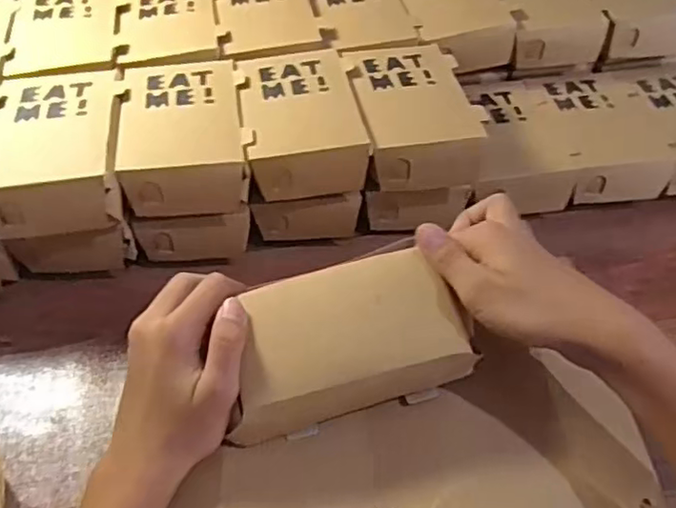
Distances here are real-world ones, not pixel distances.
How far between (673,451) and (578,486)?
0.072m

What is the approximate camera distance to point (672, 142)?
554mm

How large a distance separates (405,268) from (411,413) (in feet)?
0.305

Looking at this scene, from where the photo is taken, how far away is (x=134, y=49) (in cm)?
54.0

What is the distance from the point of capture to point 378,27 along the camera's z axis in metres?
0.589

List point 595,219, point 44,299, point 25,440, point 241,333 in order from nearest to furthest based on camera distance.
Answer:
point 241,333, point 25,440, point 44,299, point 595,219

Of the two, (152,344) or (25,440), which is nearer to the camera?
(152,344)

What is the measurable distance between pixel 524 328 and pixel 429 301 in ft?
0.211

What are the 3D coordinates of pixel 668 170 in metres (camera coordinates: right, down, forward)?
(0.289, -0.073, 0.547)

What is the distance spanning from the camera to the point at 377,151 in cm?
45.7

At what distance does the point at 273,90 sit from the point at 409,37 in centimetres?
15.7

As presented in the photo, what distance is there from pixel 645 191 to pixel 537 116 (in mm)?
116

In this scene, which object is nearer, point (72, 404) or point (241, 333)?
point (241, 333)

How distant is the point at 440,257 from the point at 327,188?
137 mm

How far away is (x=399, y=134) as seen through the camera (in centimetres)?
46.4

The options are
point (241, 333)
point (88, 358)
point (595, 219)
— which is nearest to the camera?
point (241, 333)

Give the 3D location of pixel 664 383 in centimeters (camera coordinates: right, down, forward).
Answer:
(15.5, 6.2, 29.4)

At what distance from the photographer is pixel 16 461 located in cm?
38.6

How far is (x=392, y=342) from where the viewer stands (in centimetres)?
36.4

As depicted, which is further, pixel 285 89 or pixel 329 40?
pixel 329 40

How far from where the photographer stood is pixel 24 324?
490 millimetres

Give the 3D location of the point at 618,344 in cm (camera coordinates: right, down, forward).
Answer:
(13.7, 4.5, 30.3)

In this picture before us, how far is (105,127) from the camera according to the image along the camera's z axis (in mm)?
452
